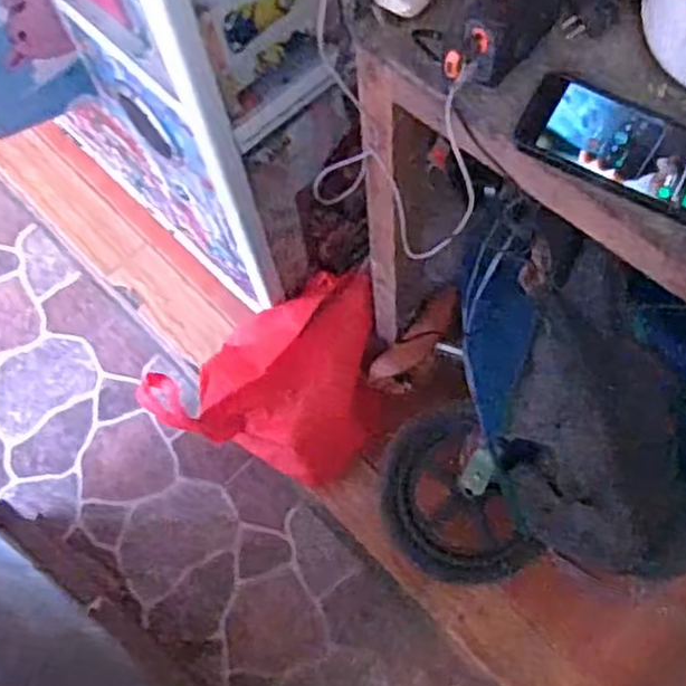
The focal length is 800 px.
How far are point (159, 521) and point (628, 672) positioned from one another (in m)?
0.851

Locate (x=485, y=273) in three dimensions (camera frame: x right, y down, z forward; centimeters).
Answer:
(19.0, -9.3, 105.3)

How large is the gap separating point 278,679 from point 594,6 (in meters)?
1.165

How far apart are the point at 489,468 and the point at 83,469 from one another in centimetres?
77.3

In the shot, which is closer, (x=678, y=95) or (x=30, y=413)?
(x=678, y=95)

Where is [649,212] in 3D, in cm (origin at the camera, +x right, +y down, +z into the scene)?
(23.3, -9.9, 59.2)

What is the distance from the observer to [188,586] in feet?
4.965

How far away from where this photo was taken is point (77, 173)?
1.553m

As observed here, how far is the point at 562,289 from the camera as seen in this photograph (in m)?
1.020

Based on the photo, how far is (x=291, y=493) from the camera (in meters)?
1.509

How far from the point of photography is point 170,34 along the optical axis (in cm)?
74.0

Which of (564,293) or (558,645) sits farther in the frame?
(558,645)

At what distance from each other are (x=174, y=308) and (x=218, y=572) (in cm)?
49.6

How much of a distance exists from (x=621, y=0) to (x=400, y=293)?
61.7cm

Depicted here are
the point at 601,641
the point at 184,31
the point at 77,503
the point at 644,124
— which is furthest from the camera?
the point at 77,503

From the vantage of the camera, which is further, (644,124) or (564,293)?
(564,293)

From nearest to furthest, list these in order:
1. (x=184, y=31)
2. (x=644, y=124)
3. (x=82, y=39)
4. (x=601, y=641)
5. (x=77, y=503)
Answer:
(x=644, y=124)
(x=184, y=31)
(x=82, y=39)
(x=601, y=641)
(x=77, y=503)

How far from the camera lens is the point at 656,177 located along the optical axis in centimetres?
58.7

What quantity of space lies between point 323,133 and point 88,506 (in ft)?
2.761

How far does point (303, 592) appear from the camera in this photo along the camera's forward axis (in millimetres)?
1413

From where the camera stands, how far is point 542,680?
1.212m

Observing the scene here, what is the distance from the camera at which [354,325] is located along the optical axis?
1274 mm

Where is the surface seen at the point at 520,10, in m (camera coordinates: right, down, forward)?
(0.142, -0.266, 0.636)
